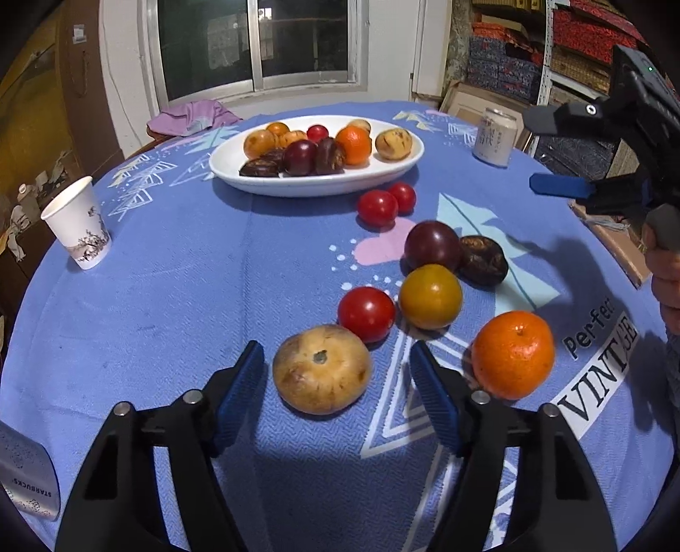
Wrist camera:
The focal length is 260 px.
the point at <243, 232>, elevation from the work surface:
0 centimetres
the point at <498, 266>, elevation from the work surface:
2 centimetres
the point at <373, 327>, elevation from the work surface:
2 centimetres
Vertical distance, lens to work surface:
13 centimetres
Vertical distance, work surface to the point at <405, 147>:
3 centimetres
